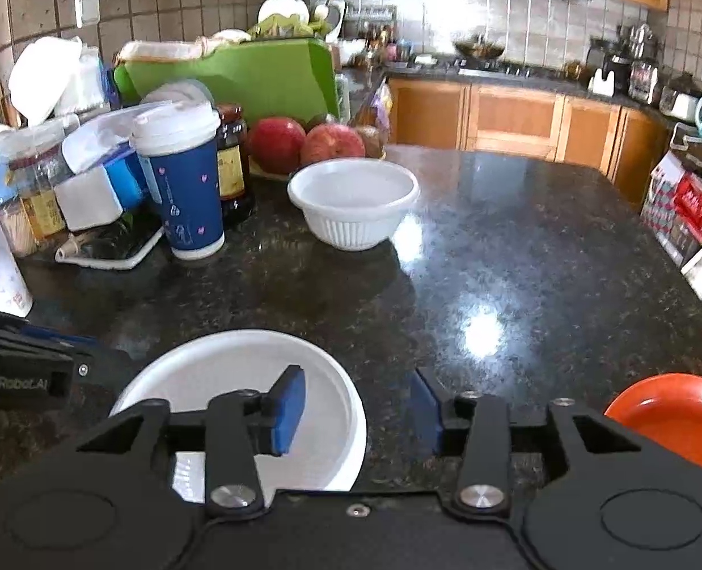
What distance separates point [486, 264] from the camera in inches? 15.8 inches
What depth does the camera see point [599, 471] at in inches? 2.2 inches
Point [578, 564] to point [599, 471], how far in inches? 0.9 inches
Is point [77, 94] or is point [523, 376] the farther one from the camera? Point [77, 94]
closer to camera: point [73, 115] or point [578, 564]? Point [578, 564]
Compute the depth of point [502, 144] in camera coordinates. (in inches) 97.1 inches
